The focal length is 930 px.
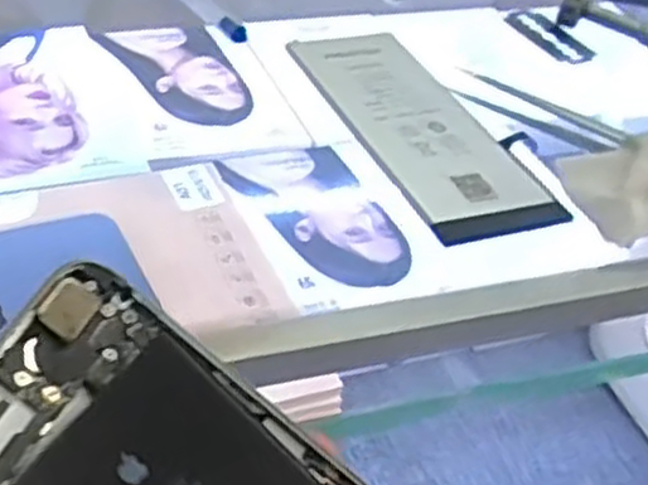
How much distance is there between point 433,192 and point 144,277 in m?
0.260

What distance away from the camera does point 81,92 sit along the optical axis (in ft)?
2.282

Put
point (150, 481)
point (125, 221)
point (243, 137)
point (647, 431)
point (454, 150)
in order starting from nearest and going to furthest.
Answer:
point (150, 481)
point (454, 150)
point (125, 221)
point (647, 431)
point (243, 137)

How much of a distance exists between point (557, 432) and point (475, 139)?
1.101 feet

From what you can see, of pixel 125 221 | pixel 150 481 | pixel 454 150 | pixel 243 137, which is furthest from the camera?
pixel 243 137

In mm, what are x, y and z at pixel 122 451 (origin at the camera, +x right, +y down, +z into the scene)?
(-38, 40, 171)

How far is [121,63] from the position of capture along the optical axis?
2.424ft

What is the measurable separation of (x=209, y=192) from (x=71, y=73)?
19.4 cm

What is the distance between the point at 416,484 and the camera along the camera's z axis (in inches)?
22.24

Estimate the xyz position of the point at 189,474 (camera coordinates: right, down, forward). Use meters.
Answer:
(-0.026, 0.044, 0.175)

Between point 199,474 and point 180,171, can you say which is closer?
point 199,474

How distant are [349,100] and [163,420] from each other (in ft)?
0.623

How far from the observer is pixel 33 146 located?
64.0cm

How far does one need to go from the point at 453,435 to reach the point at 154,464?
44.4cm

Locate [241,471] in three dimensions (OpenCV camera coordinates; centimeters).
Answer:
(-1.6, 4.4, 17.8)

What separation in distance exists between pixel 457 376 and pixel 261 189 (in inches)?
15.99

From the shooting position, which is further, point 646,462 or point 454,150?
point 646,462

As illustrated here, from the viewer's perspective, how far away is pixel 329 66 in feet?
1.170

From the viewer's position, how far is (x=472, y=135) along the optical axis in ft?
1.102

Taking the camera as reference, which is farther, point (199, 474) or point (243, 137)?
point (243, 137)

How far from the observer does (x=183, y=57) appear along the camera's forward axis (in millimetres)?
771

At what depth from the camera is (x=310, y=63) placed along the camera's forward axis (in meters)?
0.356

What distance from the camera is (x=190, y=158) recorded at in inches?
26.16
